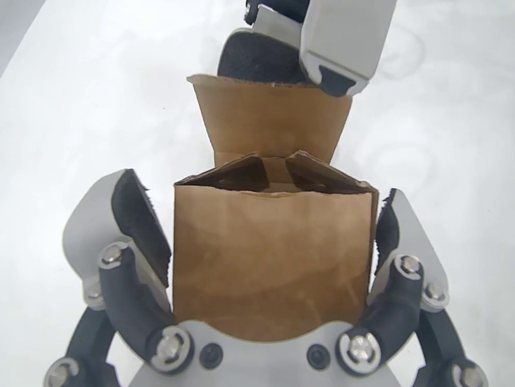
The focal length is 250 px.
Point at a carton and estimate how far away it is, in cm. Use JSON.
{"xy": [274, 230], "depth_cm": 10.0}
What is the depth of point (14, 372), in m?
0.159
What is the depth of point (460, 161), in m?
0.217
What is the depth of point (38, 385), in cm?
15.7
